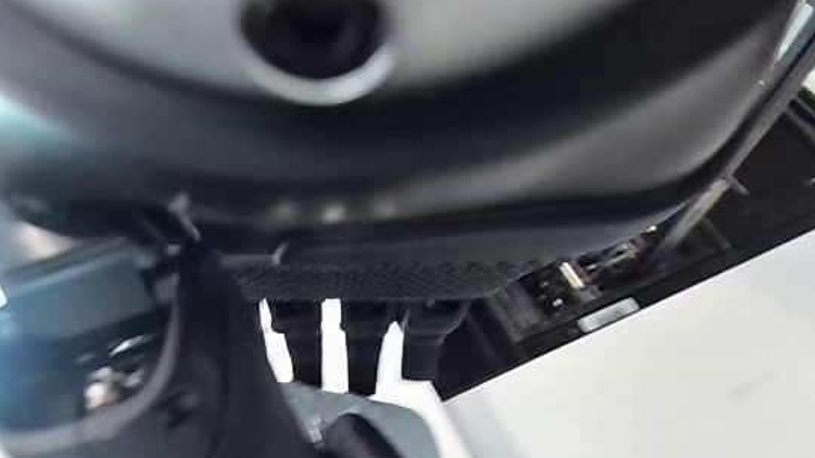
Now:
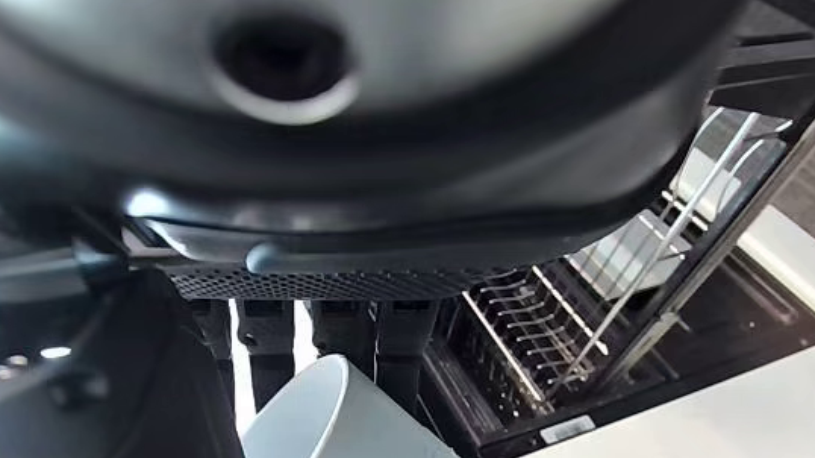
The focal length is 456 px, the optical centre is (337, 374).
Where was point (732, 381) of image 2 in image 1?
[788, 245]
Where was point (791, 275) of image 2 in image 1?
out of view
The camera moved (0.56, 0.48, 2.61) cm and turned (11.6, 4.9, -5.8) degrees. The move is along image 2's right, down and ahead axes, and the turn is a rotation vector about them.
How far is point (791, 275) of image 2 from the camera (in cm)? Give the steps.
Same point in image 1: out of view, so can't triangulate
Estimated depth ≈ 51.8 cm
